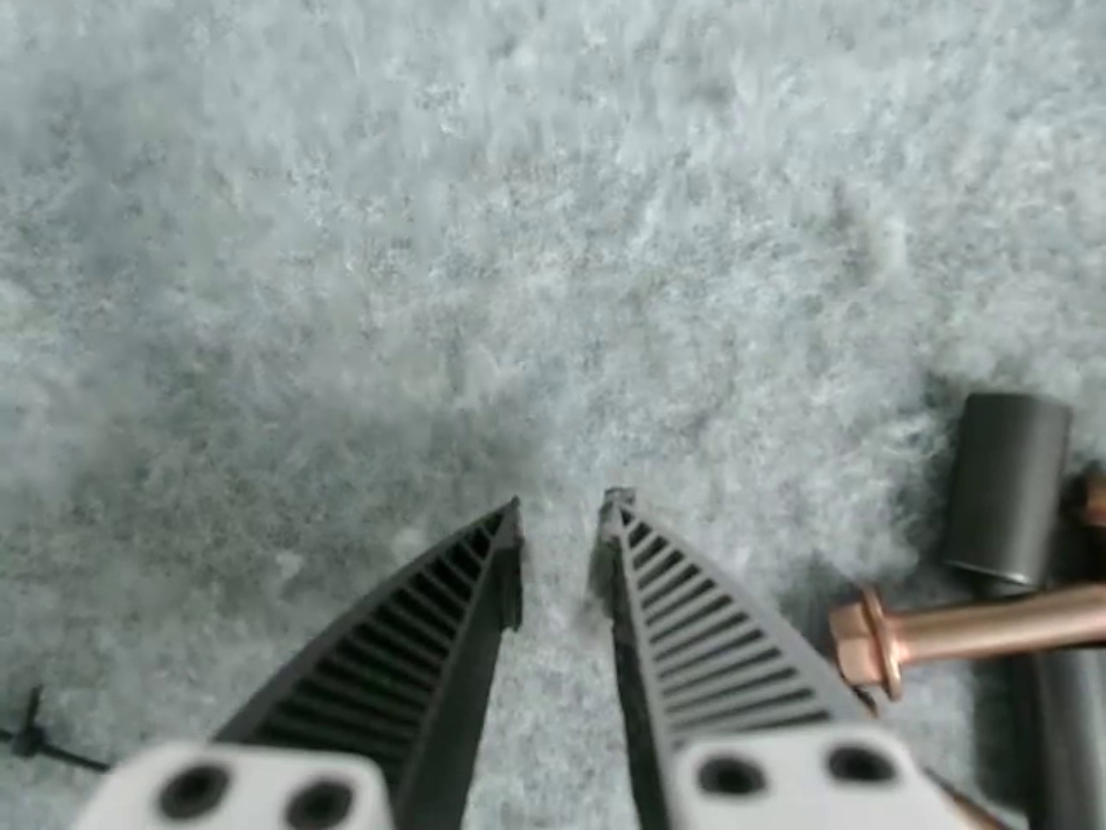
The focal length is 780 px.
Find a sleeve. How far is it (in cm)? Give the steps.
Pixel: (1010, 488)
Endpoints: (991, 583), (1020, 393)
Size in the image = √((1020 − 991)² + (583 − 393)²) = 192 px
True size ≈ 3.4 cm
Depth = focal length × true size / size in the image = 780 × 3.4 / 192 = 13.8 cm
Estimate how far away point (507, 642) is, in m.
0.148
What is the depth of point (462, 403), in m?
0.156
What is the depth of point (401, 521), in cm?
15.3
